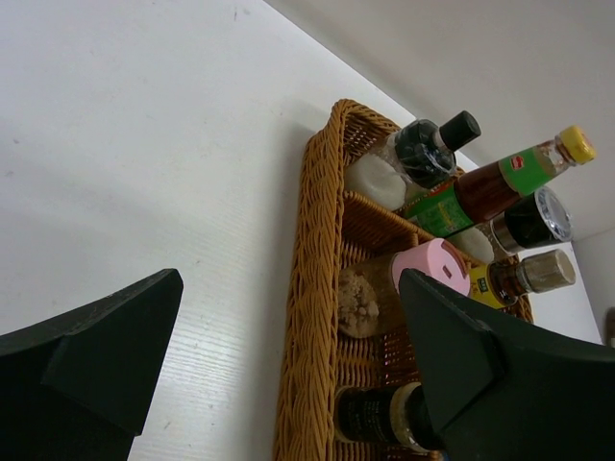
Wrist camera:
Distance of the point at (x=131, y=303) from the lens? approximately 109 mm
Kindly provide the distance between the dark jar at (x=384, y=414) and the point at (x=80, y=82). approximately 321 mm
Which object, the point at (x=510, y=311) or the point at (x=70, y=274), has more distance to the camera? the point at (x=510, y=311)
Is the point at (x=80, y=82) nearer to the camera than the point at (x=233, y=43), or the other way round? the point at (x=80, y=82)
